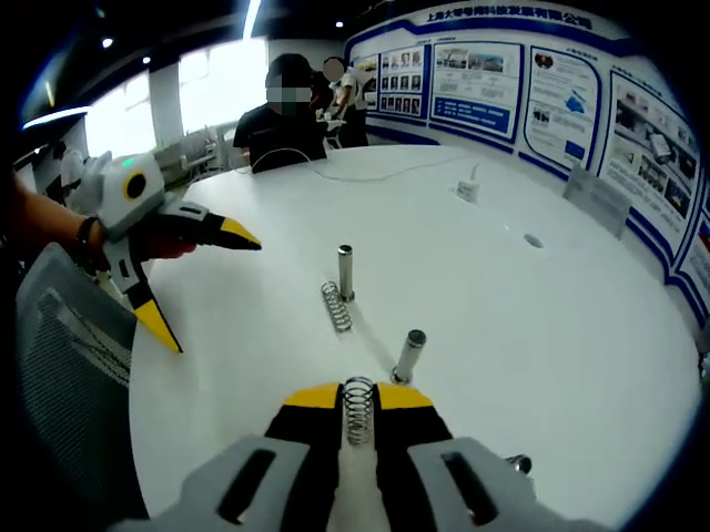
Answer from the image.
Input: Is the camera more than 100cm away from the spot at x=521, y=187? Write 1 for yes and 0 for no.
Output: 0
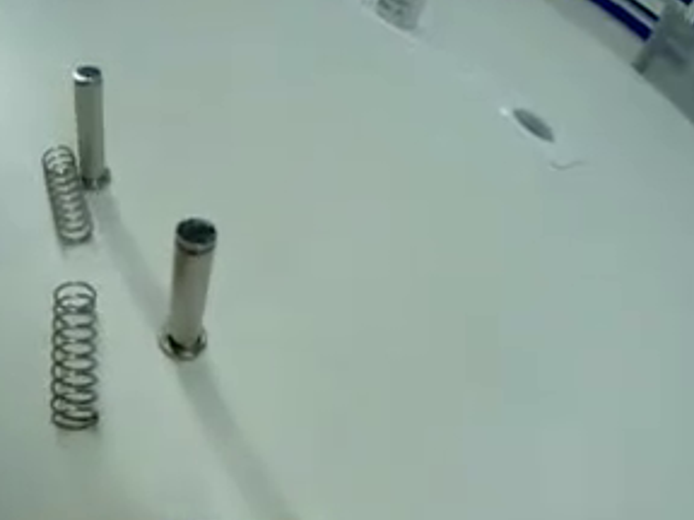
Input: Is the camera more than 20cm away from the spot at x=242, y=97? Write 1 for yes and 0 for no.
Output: 1
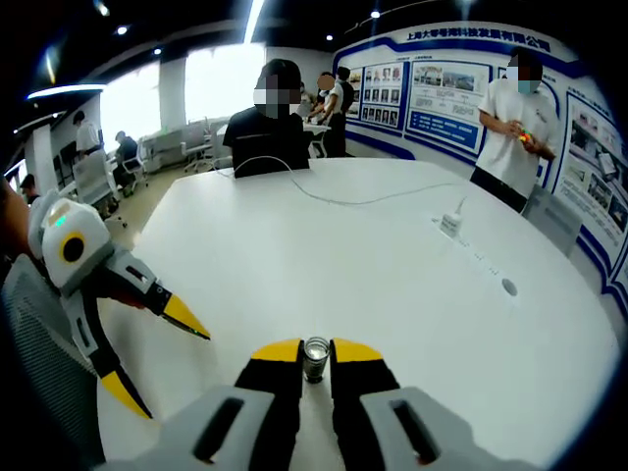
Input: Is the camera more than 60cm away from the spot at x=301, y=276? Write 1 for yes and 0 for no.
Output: 0
